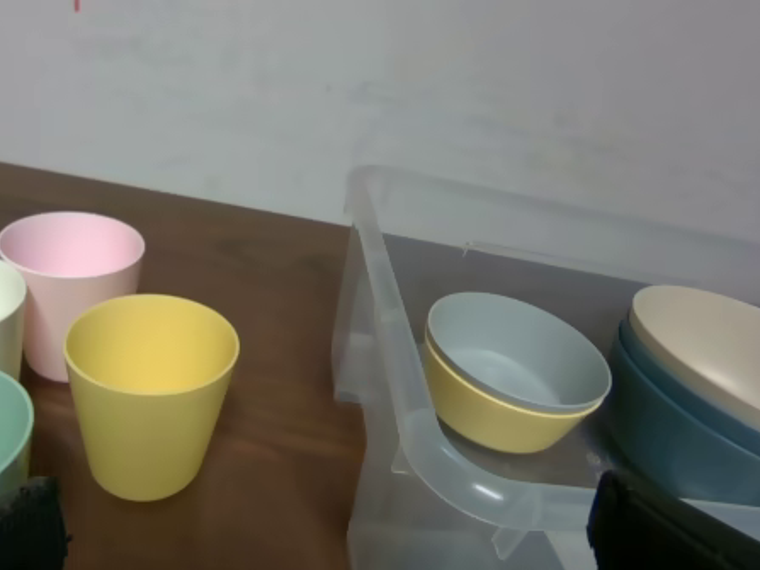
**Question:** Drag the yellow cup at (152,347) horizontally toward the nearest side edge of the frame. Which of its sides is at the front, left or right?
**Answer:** left

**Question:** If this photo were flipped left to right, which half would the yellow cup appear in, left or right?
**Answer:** right

